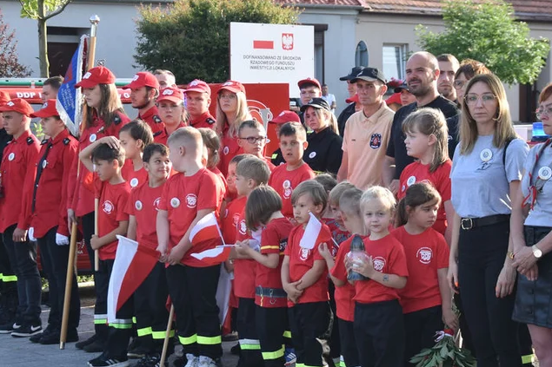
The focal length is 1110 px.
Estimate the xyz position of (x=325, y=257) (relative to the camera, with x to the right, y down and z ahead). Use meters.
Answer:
(0.33, 0.49, 7.36)

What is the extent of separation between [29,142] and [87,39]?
3.78 ft

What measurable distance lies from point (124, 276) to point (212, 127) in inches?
72.3

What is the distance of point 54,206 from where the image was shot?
1038cm

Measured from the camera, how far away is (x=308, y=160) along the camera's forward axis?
31.7ft

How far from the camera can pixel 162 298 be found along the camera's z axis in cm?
897

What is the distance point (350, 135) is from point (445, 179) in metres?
1.70

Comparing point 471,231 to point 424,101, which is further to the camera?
point 424,101

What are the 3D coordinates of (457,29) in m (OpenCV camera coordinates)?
(4.75, -4.02, 29.01)

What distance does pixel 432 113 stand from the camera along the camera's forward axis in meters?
7.39

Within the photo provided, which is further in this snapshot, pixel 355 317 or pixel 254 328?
pixel 254 328

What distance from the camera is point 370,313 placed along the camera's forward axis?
274 inches

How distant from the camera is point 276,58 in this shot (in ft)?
51.6

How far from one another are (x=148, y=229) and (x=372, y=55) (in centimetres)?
2297

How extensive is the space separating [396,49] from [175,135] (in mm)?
24068

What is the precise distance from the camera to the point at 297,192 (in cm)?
771

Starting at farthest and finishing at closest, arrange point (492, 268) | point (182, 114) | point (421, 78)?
point (182, 114) → point (421, 78) → point (492, 268)

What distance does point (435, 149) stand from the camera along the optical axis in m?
7.42

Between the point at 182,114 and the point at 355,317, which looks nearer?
the point at 355,317

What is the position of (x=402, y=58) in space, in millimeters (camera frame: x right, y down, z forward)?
(3644, -3619, 32121)

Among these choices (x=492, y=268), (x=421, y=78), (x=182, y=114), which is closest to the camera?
(x=492, y=268)

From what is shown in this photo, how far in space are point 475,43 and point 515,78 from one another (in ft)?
4.69

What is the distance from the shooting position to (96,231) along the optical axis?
377 inches
